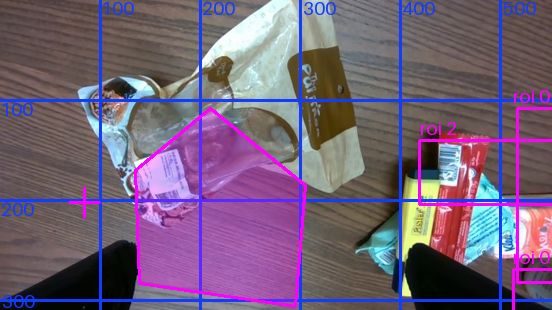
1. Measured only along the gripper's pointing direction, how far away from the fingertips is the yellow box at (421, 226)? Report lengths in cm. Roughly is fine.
11 centimeters.
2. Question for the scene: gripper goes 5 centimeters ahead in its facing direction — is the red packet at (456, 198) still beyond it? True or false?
True.
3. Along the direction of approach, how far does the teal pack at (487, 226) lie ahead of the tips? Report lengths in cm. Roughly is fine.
11 centimeters.
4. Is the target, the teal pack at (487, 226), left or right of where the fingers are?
Right.
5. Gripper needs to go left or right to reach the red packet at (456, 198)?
Right.
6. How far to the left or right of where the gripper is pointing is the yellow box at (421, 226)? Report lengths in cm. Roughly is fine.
Right by 12 centimeters.
